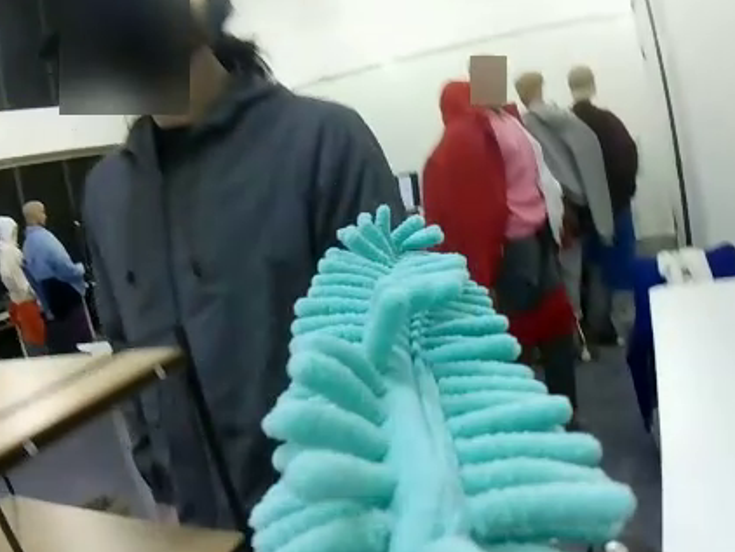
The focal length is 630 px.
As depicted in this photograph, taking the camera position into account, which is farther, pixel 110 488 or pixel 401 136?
pixel 401 136

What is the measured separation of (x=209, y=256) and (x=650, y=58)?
3533 mm

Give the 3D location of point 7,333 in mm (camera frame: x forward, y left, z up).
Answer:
(6731, 4364, -638)

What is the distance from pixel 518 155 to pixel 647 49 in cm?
185.4

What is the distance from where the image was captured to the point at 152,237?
0.751 meters

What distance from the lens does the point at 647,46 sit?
3.352 meters

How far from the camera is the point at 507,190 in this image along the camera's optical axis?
234.8 cm

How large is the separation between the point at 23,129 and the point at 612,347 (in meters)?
6.916

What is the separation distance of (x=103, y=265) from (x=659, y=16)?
10.983 ft

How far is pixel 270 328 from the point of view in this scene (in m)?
0.709

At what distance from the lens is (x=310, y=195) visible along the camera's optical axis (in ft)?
2.290

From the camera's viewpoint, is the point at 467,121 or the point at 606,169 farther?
the point at 606,169

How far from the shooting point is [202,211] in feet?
2.367

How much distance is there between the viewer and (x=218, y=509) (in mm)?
761

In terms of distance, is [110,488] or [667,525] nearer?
[667,525]

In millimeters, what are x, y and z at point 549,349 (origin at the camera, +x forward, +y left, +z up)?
(2485, -745, -296)

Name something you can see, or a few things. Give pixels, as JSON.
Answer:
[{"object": "duster", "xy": [418, 472]}]

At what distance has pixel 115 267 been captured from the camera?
0.807m
